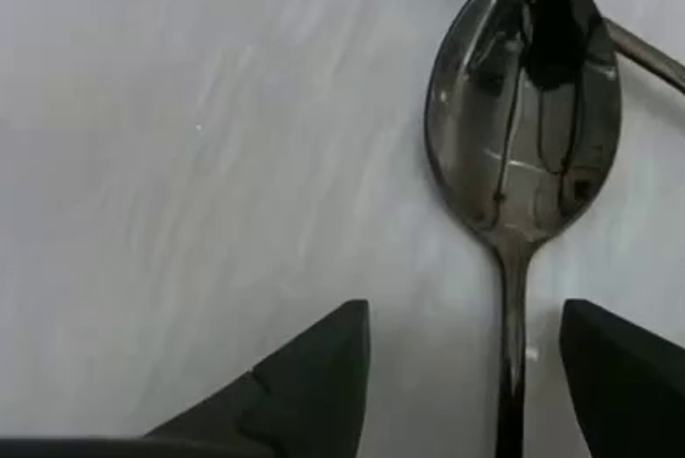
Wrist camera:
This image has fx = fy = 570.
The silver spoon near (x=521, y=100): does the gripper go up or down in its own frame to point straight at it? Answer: up
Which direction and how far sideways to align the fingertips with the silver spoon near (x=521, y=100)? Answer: 1.1 centimeters right
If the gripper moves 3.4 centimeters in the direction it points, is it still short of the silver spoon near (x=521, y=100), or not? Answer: no
